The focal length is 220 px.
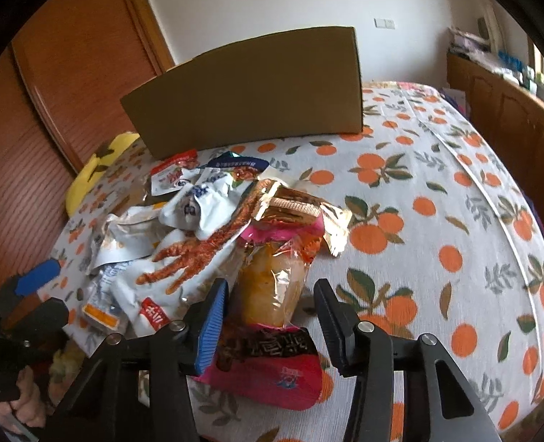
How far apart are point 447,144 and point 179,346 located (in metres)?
0.293

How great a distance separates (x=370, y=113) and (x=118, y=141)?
72.7 centimetres

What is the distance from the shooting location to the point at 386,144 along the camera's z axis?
0.656 feet

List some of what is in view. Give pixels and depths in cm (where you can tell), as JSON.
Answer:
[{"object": "orange-print cloth", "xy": [420, 212], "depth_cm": 14.0}, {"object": "wooden door", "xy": [71, 79]}, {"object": "chicken-feet packet", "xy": [191, 255], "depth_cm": 14.2}, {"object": "box", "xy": [247, 98], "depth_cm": 21.3}]

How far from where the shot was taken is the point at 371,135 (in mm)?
217

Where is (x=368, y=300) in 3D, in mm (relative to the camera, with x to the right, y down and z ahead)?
(56, 45, 113)

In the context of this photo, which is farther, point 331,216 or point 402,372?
point 331,216

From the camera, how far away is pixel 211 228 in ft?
0.485

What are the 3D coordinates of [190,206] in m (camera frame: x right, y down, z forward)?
(-0.060, -0.011, 0.156)

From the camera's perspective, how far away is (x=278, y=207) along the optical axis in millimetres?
150

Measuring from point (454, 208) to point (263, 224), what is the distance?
0.499 ft

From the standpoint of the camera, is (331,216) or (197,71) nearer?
(331,216)

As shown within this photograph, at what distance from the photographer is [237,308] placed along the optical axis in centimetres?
10.0

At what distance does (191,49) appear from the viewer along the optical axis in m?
1.538

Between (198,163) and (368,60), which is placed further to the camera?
(368,60)

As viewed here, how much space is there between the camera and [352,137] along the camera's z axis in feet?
0.730

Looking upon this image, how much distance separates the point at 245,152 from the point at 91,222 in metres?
0.261

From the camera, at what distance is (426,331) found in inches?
3.50
